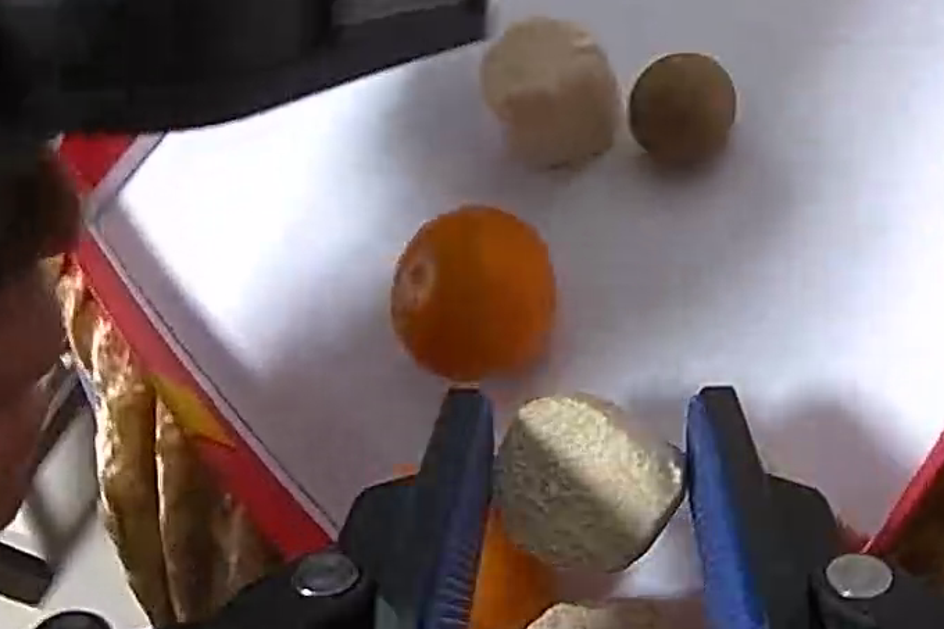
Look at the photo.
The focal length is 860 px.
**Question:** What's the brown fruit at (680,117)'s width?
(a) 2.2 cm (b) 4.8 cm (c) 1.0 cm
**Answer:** (a) 2.2 cm

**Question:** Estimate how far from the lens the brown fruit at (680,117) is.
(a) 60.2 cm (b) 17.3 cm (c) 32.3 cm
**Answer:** (b) 17.3 cm

